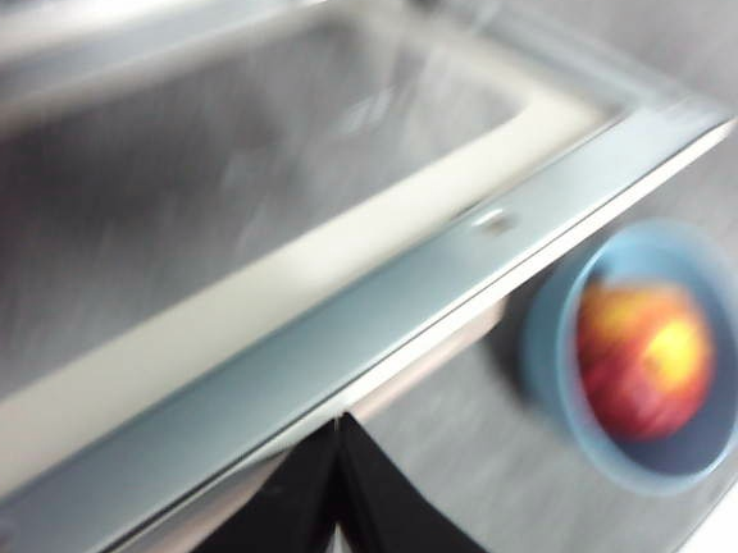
How far am I from the apple at [645, 351], measured at the fingertips in centimetres? Answer in JSON.

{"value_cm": 18.8}

How far do the arm's fingertips sit from the blue bowl at [651, 250] in centimetres? Answer in JSON.

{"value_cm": 23.6}

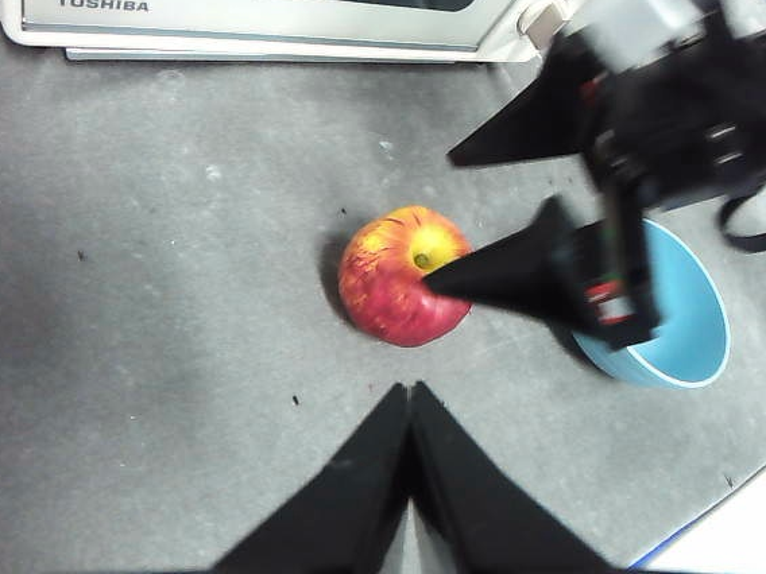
How far am I from the apple at [405, 244], measured at the fingertips in centimetres? Answer in JSON.

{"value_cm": 19.2}

How far do the arm's fingertips sit from the blue bowl at [687, 352] in centimetres? Answer in JSON.

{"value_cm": 35.7}

